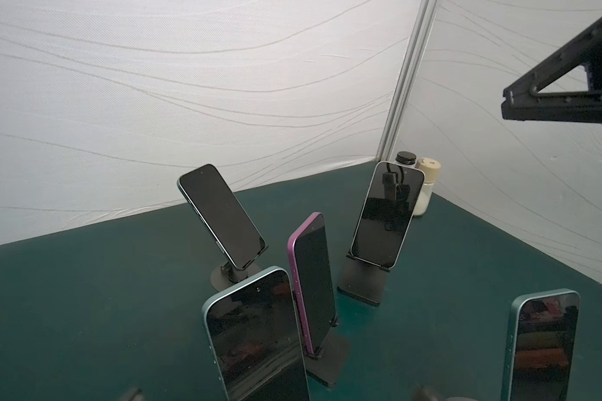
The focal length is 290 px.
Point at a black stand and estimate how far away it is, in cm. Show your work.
Location: (362, 280)
Edge pixels: (342, 272), (383, 288)
Span in the image = sqrt((383 - 342)**2 + (288 - 272)**2) = 44 px
True span ~ 7.1 cm
Depth = focal length * true span / span in the image = 290 * 7.1 / 44 = 46.8 cm
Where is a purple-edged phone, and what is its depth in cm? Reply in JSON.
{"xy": [314, 291], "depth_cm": 33.4}
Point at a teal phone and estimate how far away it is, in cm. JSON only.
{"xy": [543, 316], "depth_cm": 24.3}
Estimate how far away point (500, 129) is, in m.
0.662
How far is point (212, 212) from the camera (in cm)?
40.3
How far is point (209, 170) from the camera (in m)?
0.423
